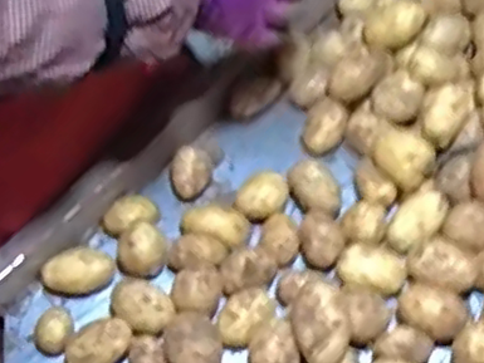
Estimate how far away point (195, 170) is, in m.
0.733
